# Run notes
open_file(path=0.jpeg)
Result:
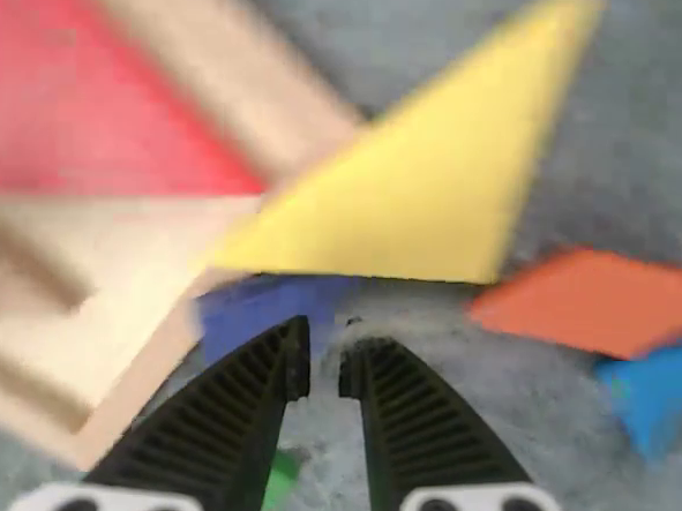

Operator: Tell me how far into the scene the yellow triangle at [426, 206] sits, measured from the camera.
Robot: 13 cm
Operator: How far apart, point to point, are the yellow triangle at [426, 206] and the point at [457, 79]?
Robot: 3 cm
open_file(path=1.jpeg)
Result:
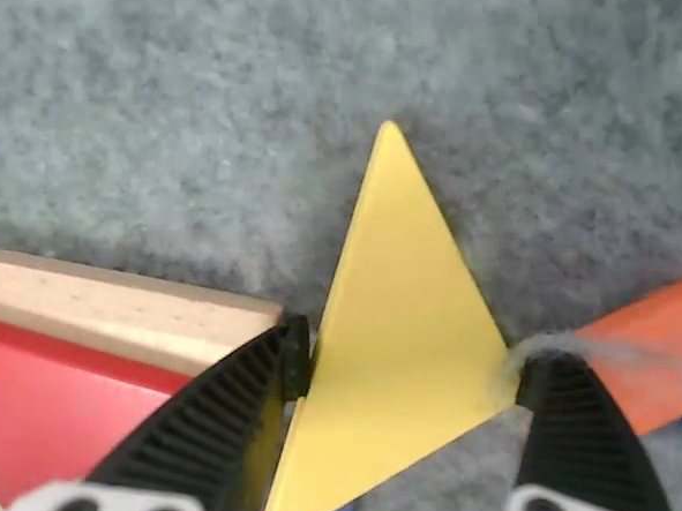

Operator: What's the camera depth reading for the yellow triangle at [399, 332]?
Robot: 12 cm
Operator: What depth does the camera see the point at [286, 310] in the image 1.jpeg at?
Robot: 13 cm
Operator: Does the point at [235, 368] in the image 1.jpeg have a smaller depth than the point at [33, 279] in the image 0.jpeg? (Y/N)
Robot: Y
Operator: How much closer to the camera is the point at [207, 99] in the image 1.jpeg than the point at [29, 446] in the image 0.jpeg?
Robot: 4 cm
